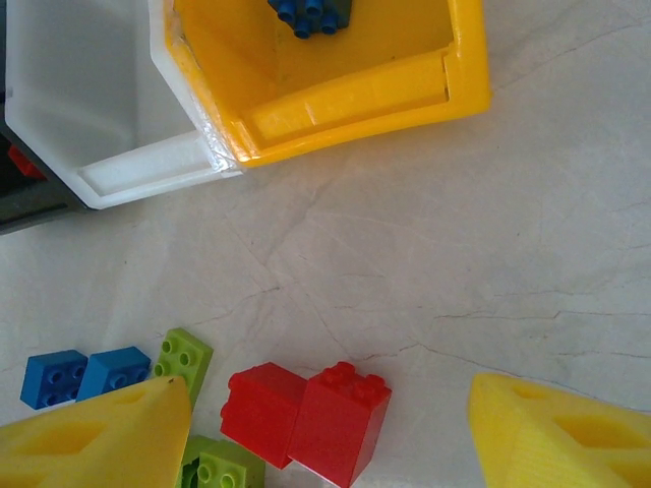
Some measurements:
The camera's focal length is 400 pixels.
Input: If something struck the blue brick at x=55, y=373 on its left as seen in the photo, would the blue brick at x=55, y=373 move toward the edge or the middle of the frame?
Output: the middle
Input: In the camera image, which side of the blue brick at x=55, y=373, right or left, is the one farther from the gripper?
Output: left
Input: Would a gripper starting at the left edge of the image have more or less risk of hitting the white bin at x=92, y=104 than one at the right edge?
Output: more
